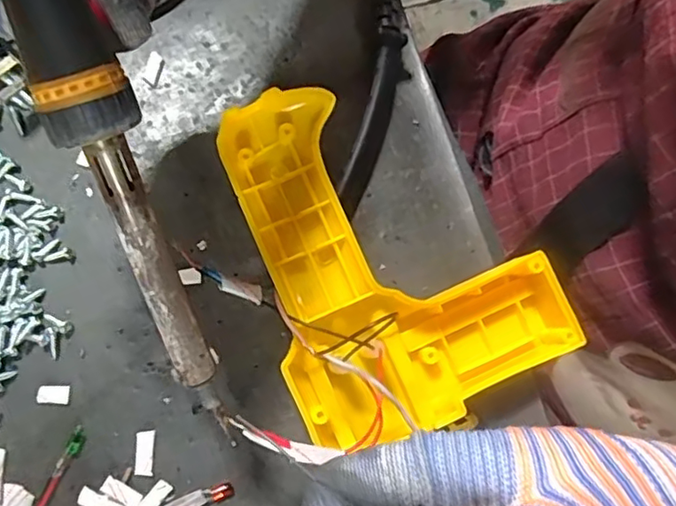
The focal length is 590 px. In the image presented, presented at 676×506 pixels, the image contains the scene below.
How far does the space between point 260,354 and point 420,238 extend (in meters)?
0.09

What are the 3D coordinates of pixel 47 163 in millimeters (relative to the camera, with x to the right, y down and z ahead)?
(-140, -43, 280)

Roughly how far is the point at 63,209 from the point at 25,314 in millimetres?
51

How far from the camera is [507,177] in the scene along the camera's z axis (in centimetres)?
40.2

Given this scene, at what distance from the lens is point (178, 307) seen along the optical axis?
0.18m

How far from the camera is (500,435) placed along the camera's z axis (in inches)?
6.77

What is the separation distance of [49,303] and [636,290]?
29.5cm

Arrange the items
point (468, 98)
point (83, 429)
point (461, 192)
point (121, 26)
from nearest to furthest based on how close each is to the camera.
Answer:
point (121, 26) → point (83, 429) → point (461, 192) → point (468, 98)

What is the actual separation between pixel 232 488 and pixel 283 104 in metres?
0.16

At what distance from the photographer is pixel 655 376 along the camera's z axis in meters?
0.36

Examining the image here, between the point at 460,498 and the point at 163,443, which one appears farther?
the point at 163,443

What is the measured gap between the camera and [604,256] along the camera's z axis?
33.7cm

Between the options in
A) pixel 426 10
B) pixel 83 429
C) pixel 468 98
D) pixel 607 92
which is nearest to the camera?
pixel 83 429

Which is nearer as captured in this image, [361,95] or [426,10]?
[361,95]

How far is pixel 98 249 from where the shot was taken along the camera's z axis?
0.27 m

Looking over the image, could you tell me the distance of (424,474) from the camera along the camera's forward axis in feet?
0.55

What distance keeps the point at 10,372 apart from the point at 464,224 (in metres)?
0.22

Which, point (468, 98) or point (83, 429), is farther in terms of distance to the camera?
point (468, 98)

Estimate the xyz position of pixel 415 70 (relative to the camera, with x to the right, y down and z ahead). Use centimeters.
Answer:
(3.9, -9.1, 30.0)

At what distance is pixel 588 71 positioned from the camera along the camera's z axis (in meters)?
0.35

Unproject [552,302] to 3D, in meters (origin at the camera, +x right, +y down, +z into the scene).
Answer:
(0.092, 0.021, 0.261)

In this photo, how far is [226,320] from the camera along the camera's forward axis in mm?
266

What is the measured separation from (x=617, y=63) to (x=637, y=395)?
198 millimetres
